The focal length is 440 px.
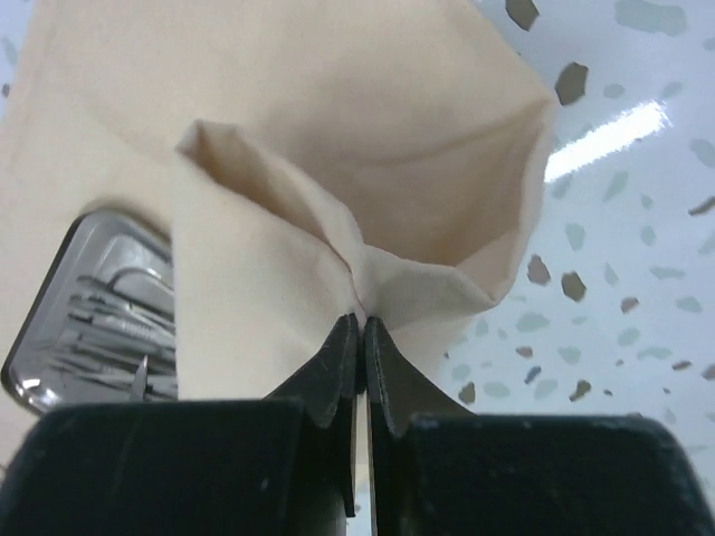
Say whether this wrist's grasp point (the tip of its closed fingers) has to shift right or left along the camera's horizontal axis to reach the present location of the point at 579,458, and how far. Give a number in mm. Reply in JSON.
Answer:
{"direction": "right", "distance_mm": 17}

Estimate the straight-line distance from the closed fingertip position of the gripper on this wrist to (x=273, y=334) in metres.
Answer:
0.057

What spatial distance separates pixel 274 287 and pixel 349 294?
39mm

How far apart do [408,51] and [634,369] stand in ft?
0.767

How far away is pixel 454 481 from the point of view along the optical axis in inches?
1.20

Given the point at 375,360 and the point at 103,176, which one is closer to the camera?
the point at 375,360

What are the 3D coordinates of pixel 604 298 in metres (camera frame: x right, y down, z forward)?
(0.141, 0.014, 0.257)

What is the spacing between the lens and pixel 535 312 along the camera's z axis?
26.9 cm

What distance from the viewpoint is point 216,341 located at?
0.696 feet

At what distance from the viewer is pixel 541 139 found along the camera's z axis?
0.707 feet

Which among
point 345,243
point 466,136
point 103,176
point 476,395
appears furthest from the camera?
point 476,395

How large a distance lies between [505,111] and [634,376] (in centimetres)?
18.9

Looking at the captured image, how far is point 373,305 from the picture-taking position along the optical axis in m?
0.158

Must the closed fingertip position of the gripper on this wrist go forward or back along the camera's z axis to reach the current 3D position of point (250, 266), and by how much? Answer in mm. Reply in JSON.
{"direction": "forward", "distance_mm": 33}

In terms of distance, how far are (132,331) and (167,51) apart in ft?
0.662

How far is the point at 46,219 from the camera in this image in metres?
0.294

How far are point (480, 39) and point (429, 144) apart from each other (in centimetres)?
5.4

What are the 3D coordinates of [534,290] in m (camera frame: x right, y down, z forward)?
(0.101, 0.010, 0.262)

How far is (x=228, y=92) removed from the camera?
0.774ft

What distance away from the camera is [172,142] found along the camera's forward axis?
25.4 cm

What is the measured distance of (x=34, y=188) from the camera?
0.283 metres

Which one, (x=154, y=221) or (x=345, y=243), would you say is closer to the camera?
(x=345, y=243)

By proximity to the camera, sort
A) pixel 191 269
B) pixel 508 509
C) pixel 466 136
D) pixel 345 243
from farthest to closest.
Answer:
pixel 466 136
pixel 191 269
pixel 345 243
pixel 508 509

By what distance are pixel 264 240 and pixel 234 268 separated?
0.079 ft

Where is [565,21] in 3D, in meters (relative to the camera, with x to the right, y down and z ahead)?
(0.090, -0.114, 0.196)

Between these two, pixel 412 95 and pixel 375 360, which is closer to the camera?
pixel 375 360

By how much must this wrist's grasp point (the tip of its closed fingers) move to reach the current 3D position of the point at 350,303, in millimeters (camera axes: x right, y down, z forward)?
(-4, -8, 8)
